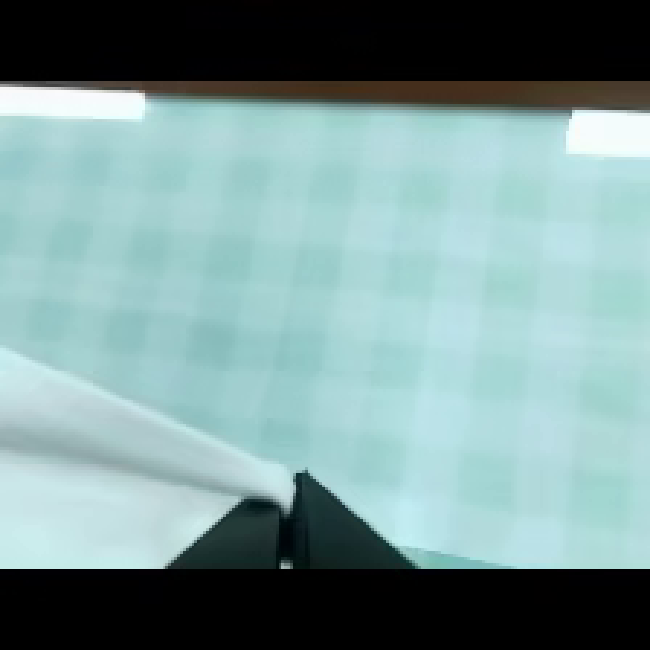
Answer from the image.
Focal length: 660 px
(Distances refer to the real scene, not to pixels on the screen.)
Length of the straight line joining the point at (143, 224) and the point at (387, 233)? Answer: About 222 mm apart.
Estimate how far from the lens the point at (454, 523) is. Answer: It's 503 mm away.
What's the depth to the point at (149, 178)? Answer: I'd estimate 621 mm.
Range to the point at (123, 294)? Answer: 601 mm from the camera.
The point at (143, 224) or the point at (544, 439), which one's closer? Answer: The point at (544, 439) is nearer the lens.
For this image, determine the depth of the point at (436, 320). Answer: Its depth is about 547 mm.
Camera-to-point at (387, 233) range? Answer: Roughly 570 mm from the viewpoint.
